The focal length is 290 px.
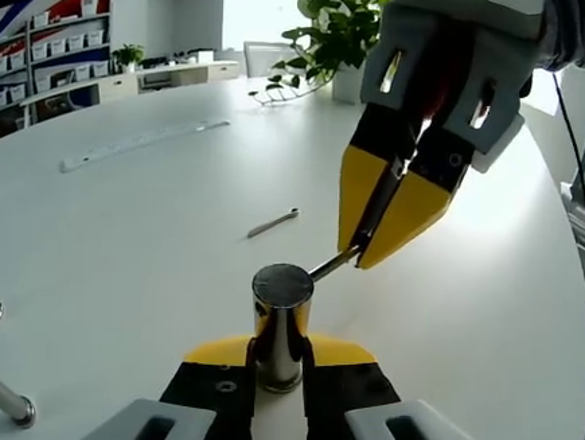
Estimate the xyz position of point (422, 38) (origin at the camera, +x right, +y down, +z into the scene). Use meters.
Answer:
(0.063, -0.083, 0.103)

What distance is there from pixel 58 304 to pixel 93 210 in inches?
4.71

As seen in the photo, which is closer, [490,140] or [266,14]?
[490,140]

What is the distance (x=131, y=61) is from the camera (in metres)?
2.379

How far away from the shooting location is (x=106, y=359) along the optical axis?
11.3 cm

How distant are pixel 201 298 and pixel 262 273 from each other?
86 millimetres

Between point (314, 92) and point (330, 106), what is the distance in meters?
0.213

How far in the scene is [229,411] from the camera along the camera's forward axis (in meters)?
0.062

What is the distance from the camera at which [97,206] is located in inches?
9.13

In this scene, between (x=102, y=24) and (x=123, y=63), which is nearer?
(x=123, y=63)

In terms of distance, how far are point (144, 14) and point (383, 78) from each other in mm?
5697

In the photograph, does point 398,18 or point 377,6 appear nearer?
point 398,18

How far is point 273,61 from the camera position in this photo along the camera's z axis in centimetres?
154.6

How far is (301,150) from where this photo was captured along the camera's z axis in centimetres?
38.1

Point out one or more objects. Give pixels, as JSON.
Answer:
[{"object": "held metal pin", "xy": [332, 265]}]

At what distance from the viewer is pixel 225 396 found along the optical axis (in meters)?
0.067

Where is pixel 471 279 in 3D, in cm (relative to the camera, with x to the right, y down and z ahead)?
(13.8, 4.6, 18.5)

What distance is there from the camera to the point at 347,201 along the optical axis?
12.3 centimetres
